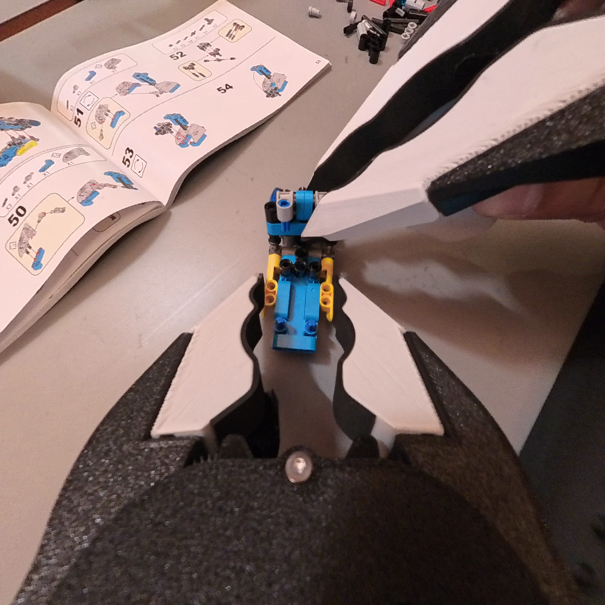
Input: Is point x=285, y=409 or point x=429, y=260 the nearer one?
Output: point x=285, y=409
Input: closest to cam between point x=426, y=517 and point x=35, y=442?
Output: point x=426, y=517
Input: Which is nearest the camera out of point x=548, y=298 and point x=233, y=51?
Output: point x=548, y=298
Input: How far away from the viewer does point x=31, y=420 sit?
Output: 0.14 m
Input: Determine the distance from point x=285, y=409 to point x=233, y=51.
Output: 0.28 m
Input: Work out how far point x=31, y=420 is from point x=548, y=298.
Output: 0.31 m
